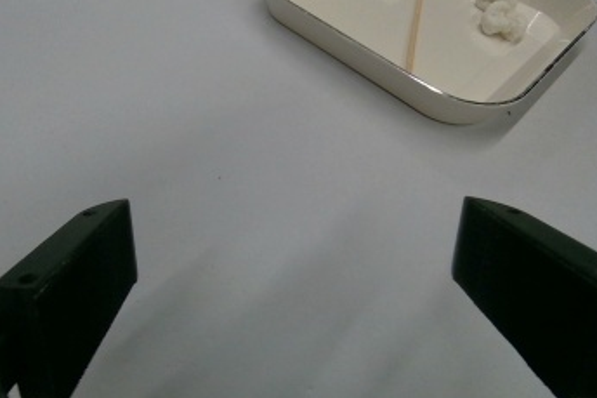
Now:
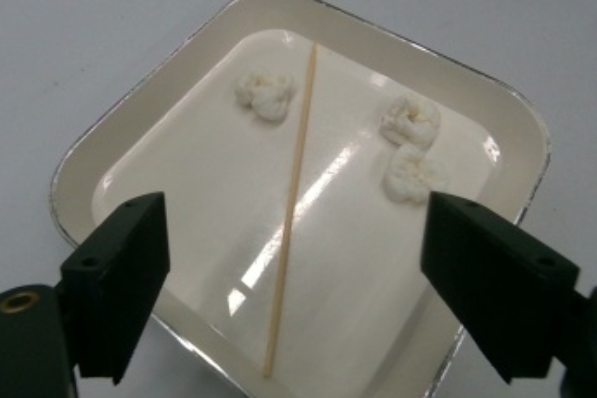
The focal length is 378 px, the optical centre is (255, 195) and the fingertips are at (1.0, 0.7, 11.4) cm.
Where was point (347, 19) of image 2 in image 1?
out of view
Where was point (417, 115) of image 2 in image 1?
out of view
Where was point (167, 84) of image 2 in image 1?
out of view
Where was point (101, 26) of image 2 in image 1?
out of view
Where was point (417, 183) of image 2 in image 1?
[507, 19]
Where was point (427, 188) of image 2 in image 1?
[515, 22]
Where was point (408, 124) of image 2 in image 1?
out of view
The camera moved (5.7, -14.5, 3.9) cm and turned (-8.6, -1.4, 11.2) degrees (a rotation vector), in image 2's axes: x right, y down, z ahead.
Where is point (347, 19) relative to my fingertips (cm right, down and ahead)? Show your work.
Same point in image 1: out of view, so can't triangulate
Estimated depth: about 17.2 cm
Right of the camera = (x - centre x) * depth / focal length = (347 - 255) * 17.2 / 378 = 4.2 cm
Down from the camera = (y - centre y) * depth / focal length = (19 - 195) * 17.2 / 378 = -8.0 cm
Offset = (right, down, depth) - fingertips = (4.2, -8.0, 17.2) - (1.0, 0.7, 11.4) = (3.2, -8.7, 5.8) cm
Would closing now pinch that exact spot? no
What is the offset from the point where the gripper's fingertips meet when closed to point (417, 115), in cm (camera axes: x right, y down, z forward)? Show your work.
Same point in image 1: out of view, so can't triangulate
Estimated depth: about 15.5 cm
Right of the camera = (x - centre x) * depth / focal length = (417 - 255) * 15.5 / 378 = 6.6 cm
Down from the camera = (y - centre y) * depth / focal length = (115 - 195) * 15.5 / 378 = -3.3 cm
Offset = (right, down, depth) - fingertips = (6.6, -3.3, 15.5) - (1.0, 0.7, 11.4) = (5.6, -4.0, 4.1) cm
Would closing now pinch that exact spot? no
